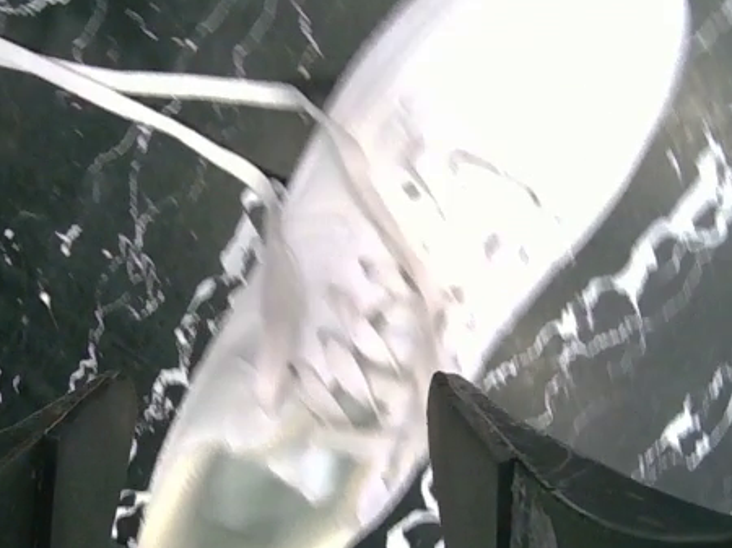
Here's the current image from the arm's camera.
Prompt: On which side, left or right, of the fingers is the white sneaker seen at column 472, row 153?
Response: right

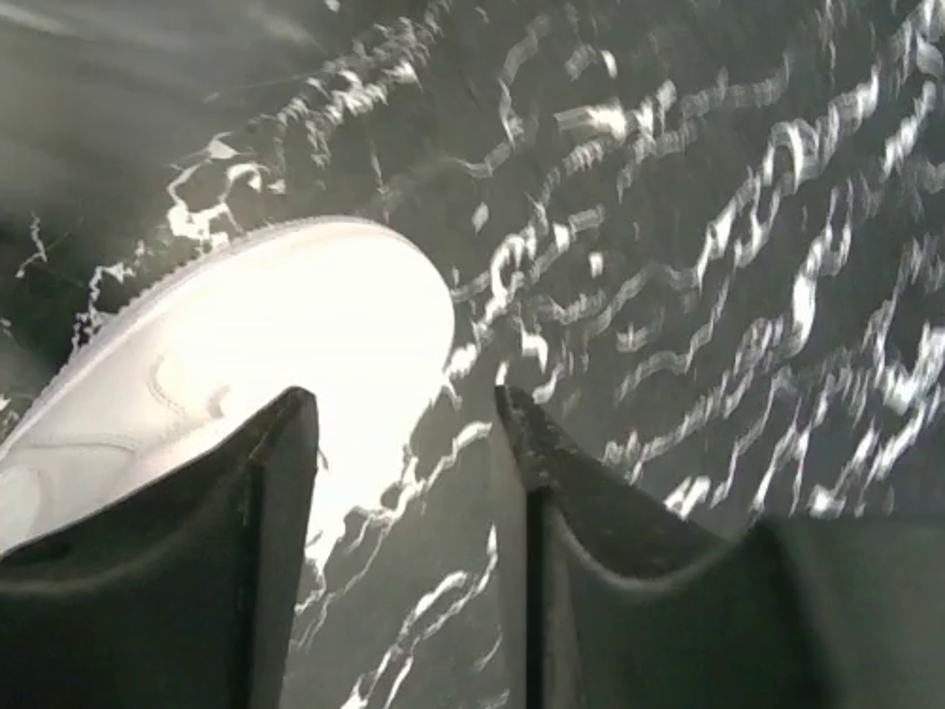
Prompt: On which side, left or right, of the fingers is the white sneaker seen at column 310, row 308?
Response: left

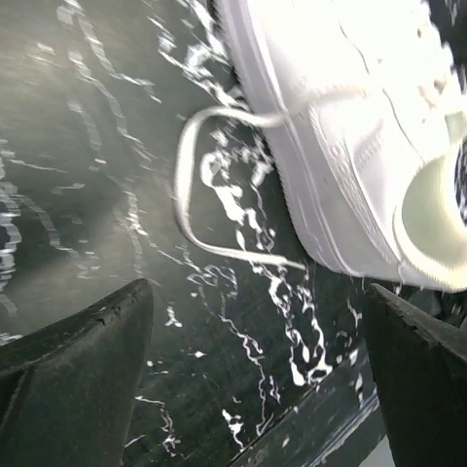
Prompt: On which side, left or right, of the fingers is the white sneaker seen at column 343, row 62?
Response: right

